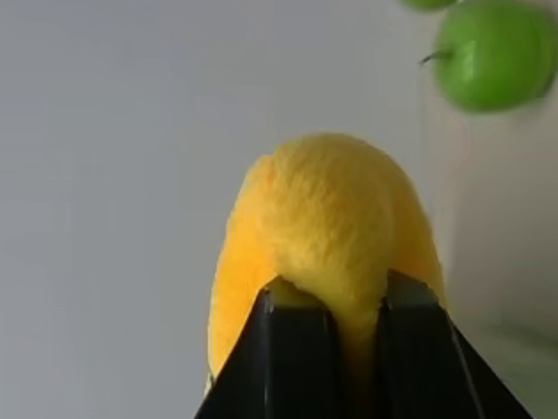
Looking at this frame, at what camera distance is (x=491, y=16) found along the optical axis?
39.8 cm

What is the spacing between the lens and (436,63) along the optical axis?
431 mm

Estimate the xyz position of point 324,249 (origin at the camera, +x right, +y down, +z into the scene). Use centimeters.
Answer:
(0.5, 0.5, 8.1)

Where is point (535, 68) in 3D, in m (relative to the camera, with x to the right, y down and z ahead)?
(0.145, -0.080, 0.400)

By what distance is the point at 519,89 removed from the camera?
40.4 centimetres

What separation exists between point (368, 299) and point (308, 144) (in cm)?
2.3

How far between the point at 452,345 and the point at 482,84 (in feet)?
1.17

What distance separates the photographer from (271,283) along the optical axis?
0.08 metres

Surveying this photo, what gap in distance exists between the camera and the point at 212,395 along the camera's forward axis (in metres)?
0.07

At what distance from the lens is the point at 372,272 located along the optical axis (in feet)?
0.27

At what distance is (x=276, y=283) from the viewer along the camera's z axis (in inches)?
3.27

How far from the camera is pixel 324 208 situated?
0.276 feet

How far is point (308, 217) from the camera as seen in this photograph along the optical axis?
0.275ft

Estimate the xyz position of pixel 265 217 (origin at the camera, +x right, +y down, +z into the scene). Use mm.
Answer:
(-2, 1, 88)

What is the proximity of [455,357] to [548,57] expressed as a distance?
0.37 metres
